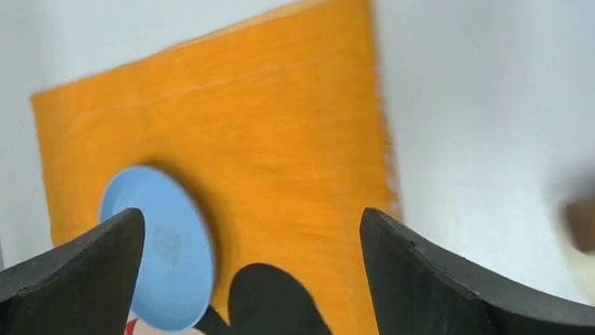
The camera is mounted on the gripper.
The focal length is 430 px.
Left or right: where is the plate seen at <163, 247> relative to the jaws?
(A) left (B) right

(A)

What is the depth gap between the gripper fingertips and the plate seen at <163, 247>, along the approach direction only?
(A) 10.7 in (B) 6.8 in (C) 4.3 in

(B)

